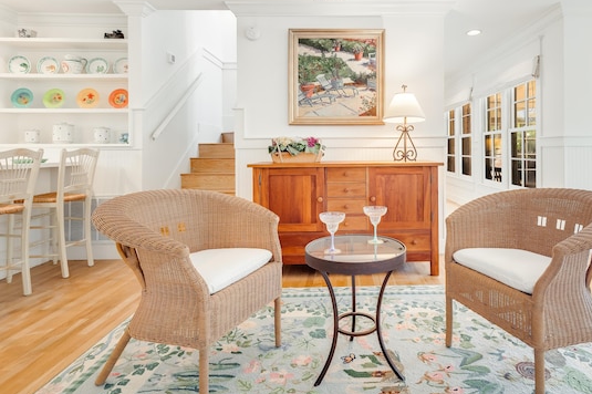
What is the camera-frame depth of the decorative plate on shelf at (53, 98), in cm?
412.9
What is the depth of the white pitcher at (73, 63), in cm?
403.1
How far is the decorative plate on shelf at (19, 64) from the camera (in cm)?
402.7
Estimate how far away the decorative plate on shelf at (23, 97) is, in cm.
409.4
